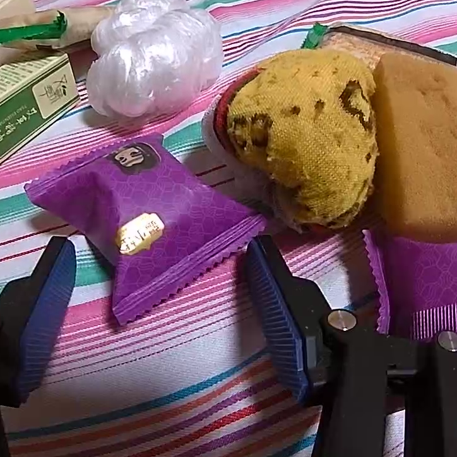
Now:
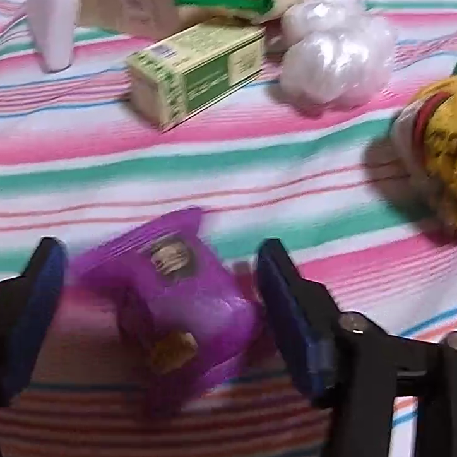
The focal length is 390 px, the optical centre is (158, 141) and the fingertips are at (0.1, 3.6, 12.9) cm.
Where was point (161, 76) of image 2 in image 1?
out of view
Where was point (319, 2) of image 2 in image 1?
[126, 10]
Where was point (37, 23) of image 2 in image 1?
out of view
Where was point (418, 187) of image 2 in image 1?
[244, 187]
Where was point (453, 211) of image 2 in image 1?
[288, 207]
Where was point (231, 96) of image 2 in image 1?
[48, 130]
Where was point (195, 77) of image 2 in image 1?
out of view
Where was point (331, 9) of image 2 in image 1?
[141, 14]
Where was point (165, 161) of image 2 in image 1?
out of view
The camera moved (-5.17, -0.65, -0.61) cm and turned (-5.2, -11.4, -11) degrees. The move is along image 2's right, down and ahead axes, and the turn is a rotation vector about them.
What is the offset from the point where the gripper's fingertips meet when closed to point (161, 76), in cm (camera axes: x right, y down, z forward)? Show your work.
Same point in image 1: out of view, so can't triangulate
Estimated depth ~ 17.1 cm
Right of the camera = (x - centre x) * depth / focal length = (161 - 158) * 17.1 / 390 = 0.1 cm
Down from the camera = (y - centre y) * depth / focal length = (76 - 141) * 17.1 / 390 = -2.9 cm
Offset = (right, down, depth) - fingertips = (0.1, -2.9, 17.1) - (0.1, 3.6, 12.9) = (0.0, -6.5, 4.2) cm
Would the fingertips close on that exact spot? no
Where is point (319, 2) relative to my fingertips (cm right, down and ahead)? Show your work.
Same point in image 1: (126, 10)
Lens distortion: too large to triangulate
Estimated depth ~ 19.0 cm
Right of the camera ~ 8.8 cm
Down from the camera ~ -7.6 cm
Offset = (right, down, depth) - fingertips = (8.8, -7.6, 19.0) - (0.1, 3.6, 12.9) = (8.7, -11.2, 6.1) cm
Would the fingertips close on that exact spot? no
